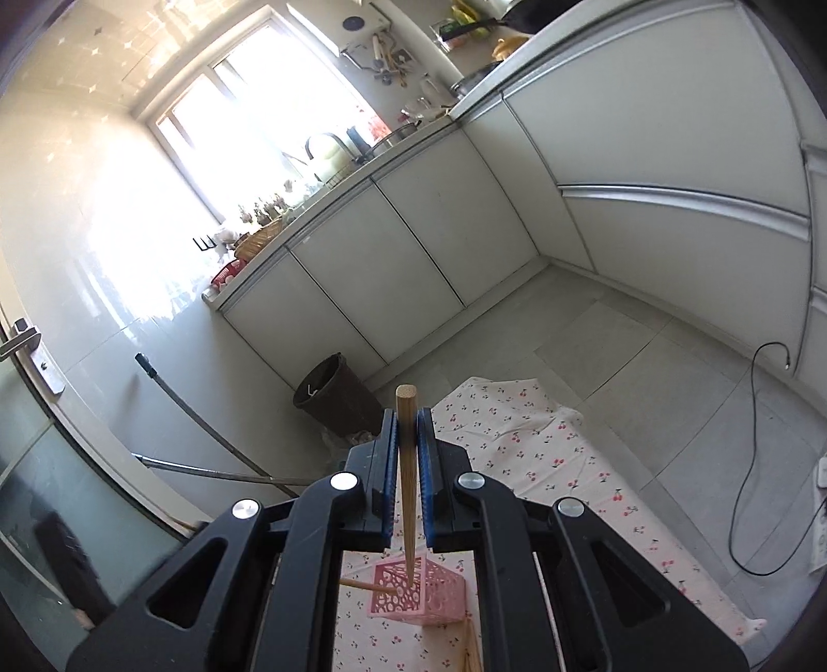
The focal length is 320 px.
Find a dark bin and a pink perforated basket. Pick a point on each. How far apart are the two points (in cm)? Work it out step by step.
Dark bin: at (342, 405), depth ≈ 108.5 cm
Pink perforated basket: at (438, 602), depth ≈ 25.9 cm
Difference in the image plane ≈ 26.8 cm
Depth difference = 108.5 - 25.9 = 82.6 cm
Distance = √(difference in the image plane² + depth difference²) = √(26.8² + 82.6²) = 86.8 cm
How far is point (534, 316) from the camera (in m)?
1.12
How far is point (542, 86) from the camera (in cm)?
49.4
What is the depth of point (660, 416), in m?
0.53
